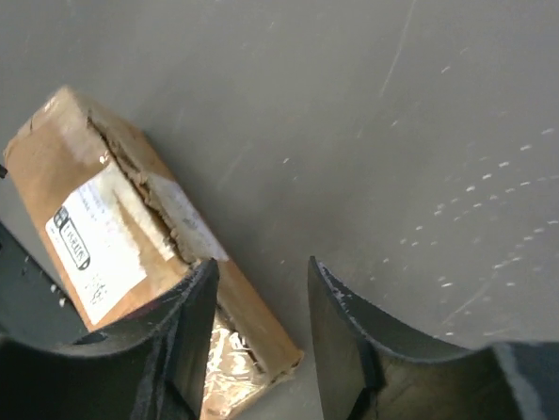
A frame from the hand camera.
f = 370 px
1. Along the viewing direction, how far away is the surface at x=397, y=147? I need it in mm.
Along the camera's viewing axis, the surface at x=397, y=147 is 249 millimeters out.
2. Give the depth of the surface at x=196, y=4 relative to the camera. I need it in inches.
The surface at x=196, y=4 is at a depth of 13.1 inches.
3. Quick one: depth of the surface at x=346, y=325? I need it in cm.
The surface at x=346, y=325 has a depth from the camera of 8.5 centimeters.
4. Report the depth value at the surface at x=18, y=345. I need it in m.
From the viewpoint of this photo, the surface at x=18, y=345 is 0.034 meters away.
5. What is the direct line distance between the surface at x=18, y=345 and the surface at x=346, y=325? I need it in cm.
The actual distance between the surface at x=18, y=345 and the surface at x=346, y=325 is close to 6.6 centimeters.
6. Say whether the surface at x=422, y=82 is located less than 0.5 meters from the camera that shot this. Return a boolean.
true
